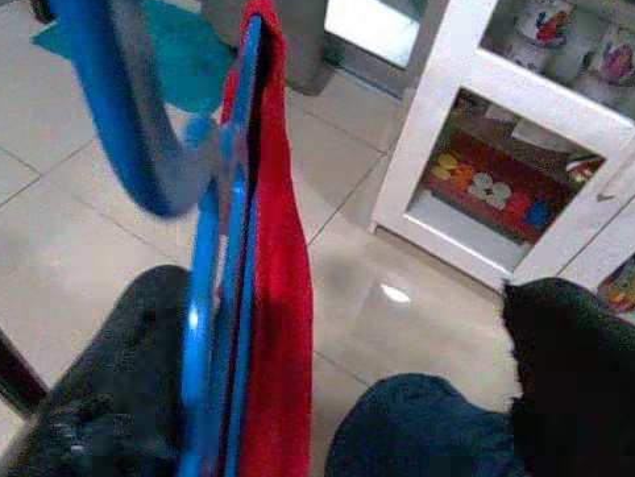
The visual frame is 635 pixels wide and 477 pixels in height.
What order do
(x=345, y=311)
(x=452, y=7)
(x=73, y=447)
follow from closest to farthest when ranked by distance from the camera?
1. (x=73, y=447)
2. (x=452, y=7)
3. (x=345, y=311)

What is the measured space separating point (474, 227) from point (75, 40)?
102.5 cm

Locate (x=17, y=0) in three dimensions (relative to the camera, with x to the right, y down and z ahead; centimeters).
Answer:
(-75.8, -60.0, 138.1)

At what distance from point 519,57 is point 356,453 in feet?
2.158

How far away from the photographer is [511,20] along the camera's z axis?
2.614 feet

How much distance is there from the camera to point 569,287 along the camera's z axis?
9.0 centimetres

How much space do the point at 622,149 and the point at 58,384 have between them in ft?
2.576

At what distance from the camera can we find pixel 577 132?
0.725 meters

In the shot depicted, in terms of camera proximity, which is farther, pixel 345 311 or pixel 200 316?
pixel 345 311

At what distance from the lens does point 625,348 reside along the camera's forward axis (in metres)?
0.072

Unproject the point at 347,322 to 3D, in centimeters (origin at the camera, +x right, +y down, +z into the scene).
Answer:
(5.6, 15.8, 99.1)

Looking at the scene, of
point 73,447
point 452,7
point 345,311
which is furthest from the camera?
point 345,311

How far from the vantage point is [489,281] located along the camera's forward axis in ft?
3.307

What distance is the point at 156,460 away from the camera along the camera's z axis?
6.3cm

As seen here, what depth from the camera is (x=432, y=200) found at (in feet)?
3.477

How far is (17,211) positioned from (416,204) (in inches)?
30.15

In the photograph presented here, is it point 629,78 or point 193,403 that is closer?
point 193,403

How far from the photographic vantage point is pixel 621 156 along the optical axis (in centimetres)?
71.0

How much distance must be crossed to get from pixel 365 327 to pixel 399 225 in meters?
0.208

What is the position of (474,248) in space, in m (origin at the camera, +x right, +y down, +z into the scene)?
(0.298, 0.020, 1.002)

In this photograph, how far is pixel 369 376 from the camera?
3.080 ft

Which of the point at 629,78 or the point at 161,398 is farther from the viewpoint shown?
the point at 629,78

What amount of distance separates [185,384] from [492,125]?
856mm
